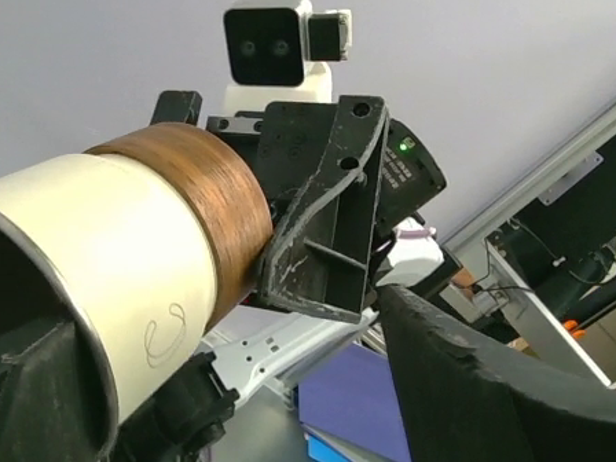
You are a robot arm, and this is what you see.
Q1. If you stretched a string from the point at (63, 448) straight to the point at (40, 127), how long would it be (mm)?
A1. 736 mm

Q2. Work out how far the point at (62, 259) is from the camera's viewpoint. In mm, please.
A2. 110 mm

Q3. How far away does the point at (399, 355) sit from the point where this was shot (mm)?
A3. 136 mm

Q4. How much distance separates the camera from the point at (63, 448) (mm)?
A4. 98 mm

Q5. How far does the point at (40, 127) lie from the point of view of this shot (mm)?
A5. 727 mm

